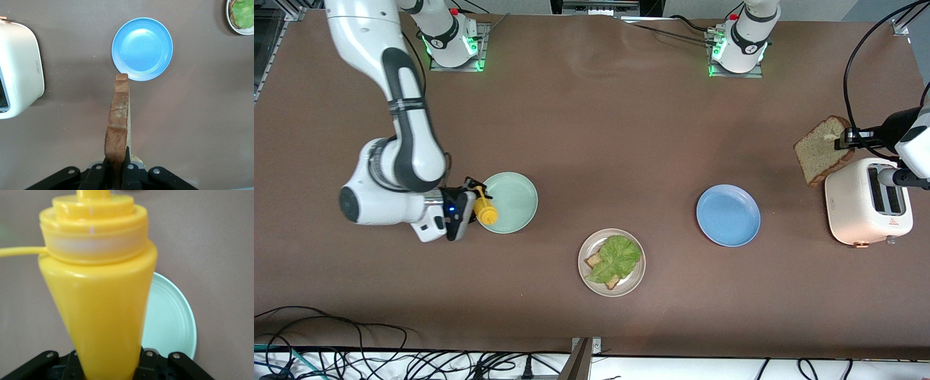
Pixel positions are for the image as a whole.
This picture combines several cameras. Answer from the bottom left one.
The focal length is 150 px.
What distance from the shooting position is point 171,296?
9.47 inches

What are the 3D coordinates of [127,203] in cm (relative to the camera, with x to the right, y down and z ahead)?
(-0.2, -15.7, 29.3)

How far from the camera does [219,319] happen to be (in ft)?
0.720

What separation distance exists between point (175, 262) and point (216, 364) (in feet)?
0.536

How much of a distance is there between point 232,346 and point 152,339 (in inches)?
4.39

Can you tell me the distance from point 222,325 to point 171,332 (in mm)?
72

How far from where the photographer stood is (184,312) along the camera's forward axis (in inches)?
8.91

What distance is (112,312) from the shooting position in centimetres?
7.4

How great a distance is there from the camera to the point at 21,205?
1.562 ft

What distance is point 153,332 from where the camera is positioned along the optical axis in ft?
0.826

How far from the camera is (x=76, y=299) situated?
0.074m

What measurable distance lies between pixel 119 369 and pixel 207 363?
189 millimetres

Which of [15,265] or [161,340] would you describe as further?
[15,265]

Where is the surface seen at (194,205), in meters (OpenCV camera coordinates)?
(0.109, -0.133, 0.253)

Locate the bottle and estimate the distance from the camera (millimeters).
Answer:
[103,308], 74 millimeters

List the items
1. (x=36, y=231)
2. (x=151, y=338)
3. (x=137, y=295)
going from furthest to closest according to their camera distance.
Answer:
(x=36, y=231)
(x=151, y=338)
(x=137, y=295)

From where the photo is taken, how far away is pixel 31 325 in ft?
1.301

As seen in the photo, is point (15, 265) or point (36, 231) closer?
point (36, 231)
